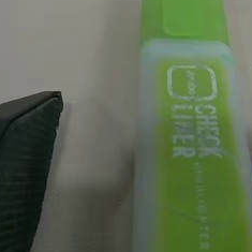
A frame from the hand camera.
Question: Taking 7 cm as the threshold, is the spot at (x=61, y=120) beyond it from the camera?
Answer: yep

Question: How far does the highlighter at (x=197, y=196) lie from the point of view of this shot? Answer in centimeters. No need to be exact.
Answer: 8 cm

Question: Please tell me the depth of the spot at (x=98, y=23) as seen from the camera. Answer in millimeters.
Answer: 142 mm

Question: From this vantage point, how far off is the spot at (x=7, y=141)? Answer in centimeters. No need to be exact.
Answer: 7 cm

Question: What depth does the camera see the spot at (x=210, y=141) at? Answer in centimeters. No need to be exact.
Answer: 9 cm

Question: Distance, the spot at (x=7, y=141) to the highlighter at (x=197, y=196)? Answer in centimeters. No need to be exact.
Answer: 3 cm

